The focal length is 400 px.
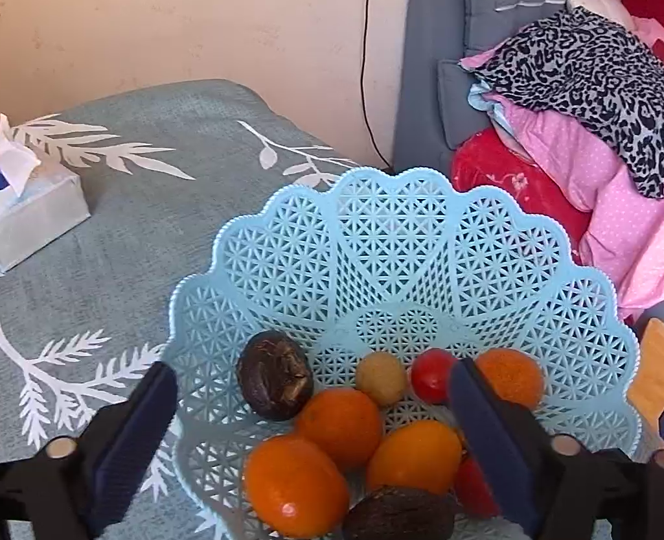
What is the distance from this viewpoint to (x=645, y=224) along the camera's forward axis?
82.8 cm

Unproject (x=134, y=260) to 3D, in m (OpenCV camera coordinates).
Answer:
(-0.135, -0.006, 0.251)

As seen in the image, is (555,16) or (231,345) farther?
(555,16)

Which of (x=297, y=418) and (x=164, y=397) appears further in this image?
(x=297, y=418)

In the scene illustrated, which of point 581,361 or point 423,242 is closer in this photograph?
point 581,361

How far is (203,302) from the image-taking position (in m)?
0.180

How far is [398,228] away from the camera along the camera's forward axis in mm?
235

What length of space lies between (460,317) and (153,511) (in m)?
0.191

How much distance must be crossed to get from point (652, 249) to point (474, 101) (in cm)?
76.6

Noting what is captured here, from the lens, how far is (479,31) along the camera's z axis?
47.23 inches

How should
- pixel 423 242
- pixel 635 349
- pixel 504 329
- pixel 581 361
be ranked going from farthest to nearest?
1. pixel 423 242
2. pixel 504 329
3. pixel 581 361
4. pixel 635 349

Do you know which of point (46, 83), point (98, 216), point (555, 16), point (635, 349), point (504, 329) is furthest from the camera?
point (555, 16)

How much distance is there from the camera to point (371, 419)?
0.157 meters

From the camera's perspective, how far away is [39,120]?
1.153ft

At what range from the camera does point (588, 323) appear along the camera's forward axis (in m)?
0.175

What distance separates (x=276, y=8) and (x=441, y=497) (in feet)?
4.060

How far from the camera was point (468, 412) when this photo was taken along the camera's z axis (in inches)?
3.86

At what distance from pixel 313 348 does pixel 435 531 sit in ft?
0.400

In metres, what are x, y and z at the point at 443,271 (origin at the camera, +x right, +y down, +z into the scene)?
(0.066, 0.001, 0.232)

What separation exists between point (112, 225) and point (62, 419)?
6.23 inches

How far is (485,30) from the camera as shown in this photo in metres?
1.191

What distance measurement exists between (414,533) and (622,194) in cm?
110.2

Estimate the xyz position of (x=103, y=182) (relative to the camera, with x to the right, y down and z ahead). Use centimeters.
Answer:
(-20.4, -7.8, 31.0)
